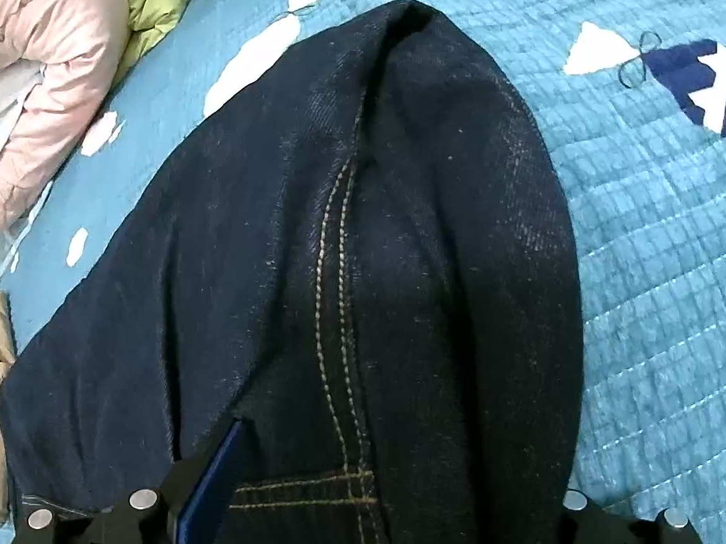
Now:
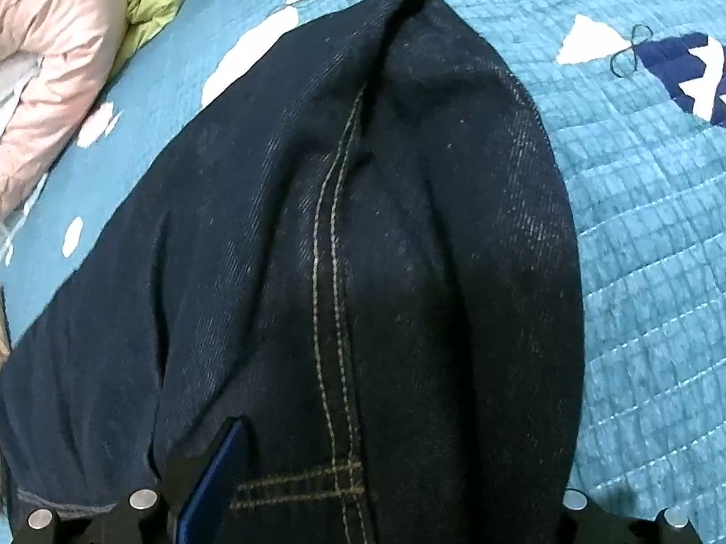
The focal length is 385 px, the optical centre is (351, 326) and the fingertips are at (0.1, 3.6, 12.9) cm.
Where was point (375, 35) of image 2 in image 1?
[377, 47]
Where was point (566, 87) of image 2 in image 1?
[574, 99]
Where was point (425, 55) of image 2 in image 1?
[426, 64]
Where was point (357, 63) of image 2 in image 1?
[359, 77]
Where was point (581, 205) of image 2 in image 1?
[589, 225]
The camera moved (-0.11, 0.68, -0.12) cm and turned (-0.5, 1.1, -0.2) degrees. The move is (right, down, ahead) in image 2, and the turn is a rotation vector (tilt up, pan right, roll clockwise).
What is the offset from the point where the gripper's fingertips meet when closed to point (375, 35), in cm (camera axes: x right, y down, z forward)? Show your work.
Match in image 1: (377, 47)
Lens distortion: too large to triangulate
Depth by eye ≈ 13.0 cm
Right of the camera ≈ 1.0 cm
Down from the camera ≈ -12.5 cm
From the fingertips = (right, down, depth) - fingertips = (1.0, -12.5, 13.0) - (0.1, 3.6, 12.9) = (0.9, -16.1, 0.1) cm
Between the fingers? no
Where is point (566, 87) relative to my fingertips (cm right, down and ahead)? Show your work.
Match in image 1: (574, 99)
Lens distortion: too large to triangulate
Depth by eye ≈ 11.6 cm
Right of the camera ≈ 8.8 cm
Down from the camera ≈ -9.7 cm
From the fingertips = (right, down, depth) - fingertips = (8.8, -9.7, 11.6) - (0.1, 3.6, 12.9) = (8.7, -13.3, -1.3) cm
Between the fingers? no
